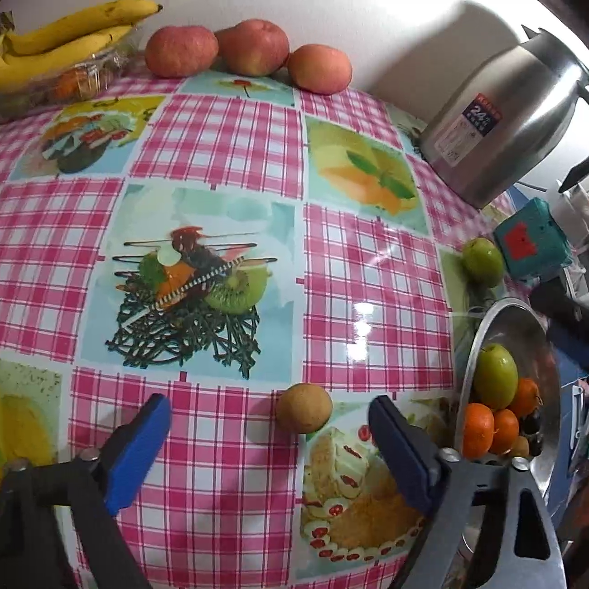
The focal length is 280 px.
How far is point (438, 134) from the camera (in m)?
0.223
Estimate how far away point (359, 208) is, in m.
0.191
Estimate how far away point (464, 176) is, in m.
0.227
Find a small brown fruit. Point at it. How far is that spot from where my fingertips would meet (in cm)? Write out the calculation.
Where the fingertips would meet: at (267, 391), depth ≈ 13.1 cm
Small brown fruit: at (303, 408), depth ≈ 12.1 cm
Ahead = object depth - fingertip depth = 12.1 - 13.1 = -1.0 cm
Right of the fingertips ≈ 1.6 cm
Down from the fingertips ≈ 0.6 cm
Total distance = sqrt(ahead^2 + right^2 + down^2) = sqrt((-1.0)^2 + 1.6^2 + 0.6^2) = 2.0 cm
